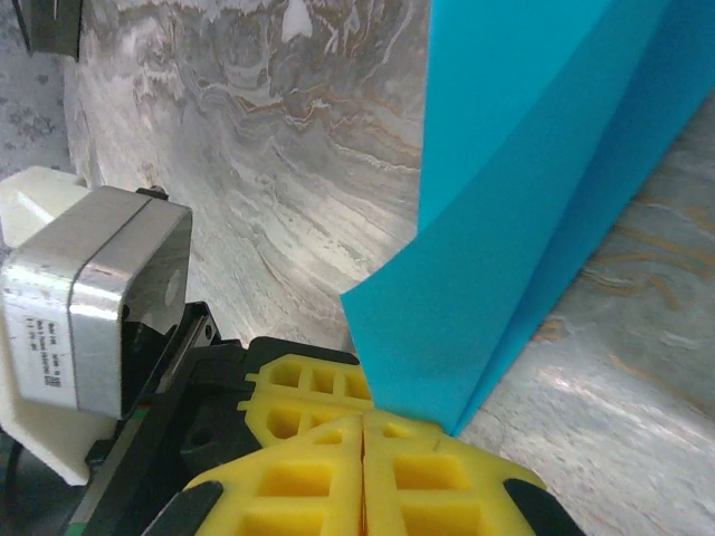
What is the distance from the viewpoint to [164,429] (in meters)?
0.12

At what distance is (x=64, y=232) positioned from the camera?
89 millimetres

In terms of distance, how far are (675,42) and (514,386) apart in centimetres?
9.1

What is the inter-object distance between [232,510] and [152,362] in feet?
0.24

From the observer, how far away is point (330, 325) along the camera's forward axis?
0.625 feet

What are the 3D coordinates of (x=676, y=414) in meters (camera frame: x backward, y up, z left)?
(-0.097, -0.033, -0.071)

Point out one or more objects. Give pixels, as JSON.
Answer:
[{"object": "paper plane", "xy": [536, 201]}]

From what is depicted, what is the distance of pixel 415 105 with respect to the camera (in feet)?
0.45

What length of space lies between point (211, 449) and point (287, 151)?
0.417ft

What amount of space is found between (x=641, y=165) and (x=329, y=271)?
0.12 metres

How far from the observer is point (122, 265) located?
86 mm

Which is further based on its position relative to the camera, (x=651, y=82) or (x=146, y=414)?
(x=146, y=414)

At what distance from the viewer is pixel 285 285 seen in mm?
213

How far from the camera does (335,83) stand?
164 millimetres

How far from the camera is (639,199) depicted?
9.6 centimetres

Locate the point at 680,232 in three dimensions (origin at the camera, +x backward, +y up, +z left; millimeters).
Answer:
(-91, 8, -68)

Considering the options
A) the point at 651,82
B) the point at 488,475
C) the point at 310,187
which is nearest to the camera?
the point at 488,475

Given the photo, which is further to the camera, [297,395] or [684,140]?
[297,395]
